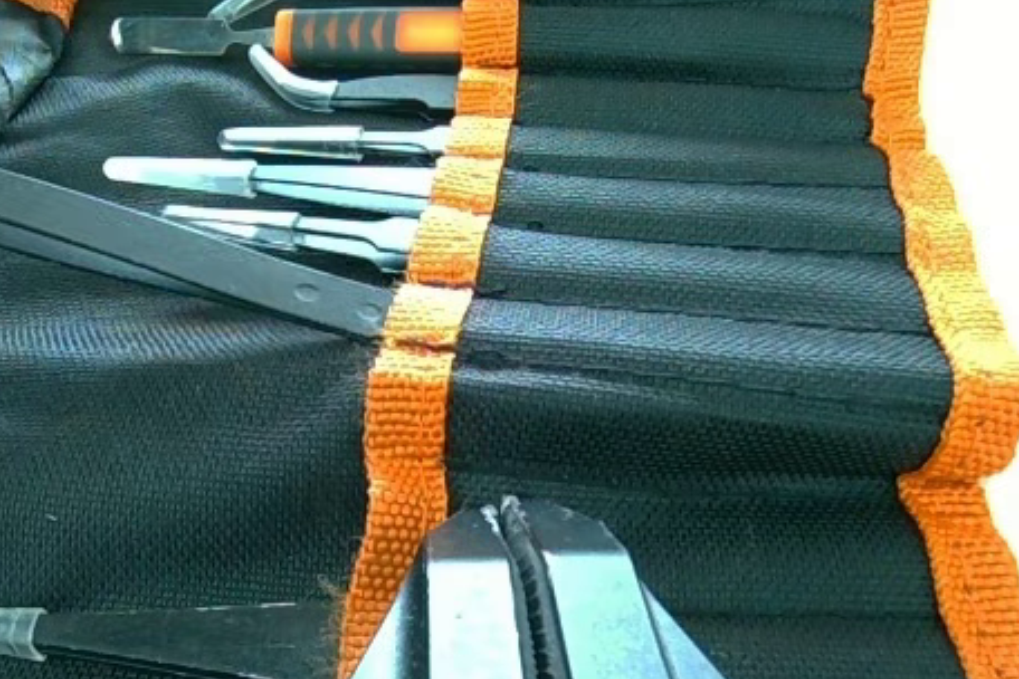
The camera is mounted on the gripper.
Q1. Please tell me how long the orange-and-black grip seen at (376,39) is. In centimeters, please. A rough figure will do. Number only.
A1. 3

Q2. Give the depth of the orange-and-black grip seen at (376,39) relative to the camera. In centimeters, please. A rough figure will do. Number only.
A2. 15

